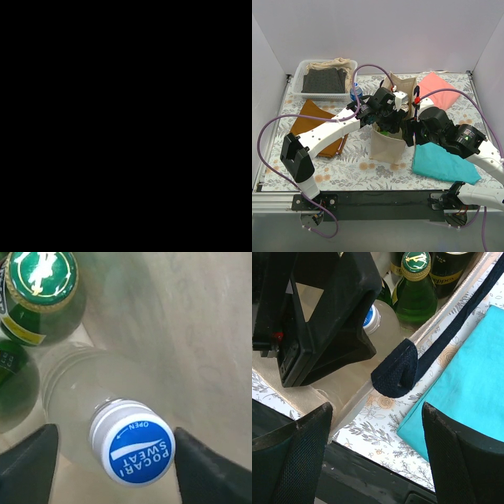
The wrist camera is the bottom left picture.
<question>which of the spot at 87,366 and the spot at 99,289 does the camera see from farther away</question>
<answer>spot at 99,289</answer>
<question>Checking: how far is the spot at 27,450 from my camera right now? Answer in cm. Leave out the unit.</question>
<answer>10.7</answer>
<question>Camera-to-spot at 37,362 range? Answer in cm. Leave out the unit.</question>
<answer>23.6</answer>
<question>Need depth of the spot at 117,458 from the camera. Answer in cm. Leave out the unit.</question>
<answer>11.8</answer>
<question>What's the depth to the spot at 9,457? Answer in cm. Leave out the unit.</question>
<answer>10.2</answer>
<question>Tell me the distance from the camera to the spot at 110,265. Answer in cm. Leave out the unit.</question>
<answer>19.5</answer>
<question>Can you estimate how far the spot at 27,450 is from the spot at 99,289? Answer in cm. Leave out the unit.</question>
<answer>15.2</answer>
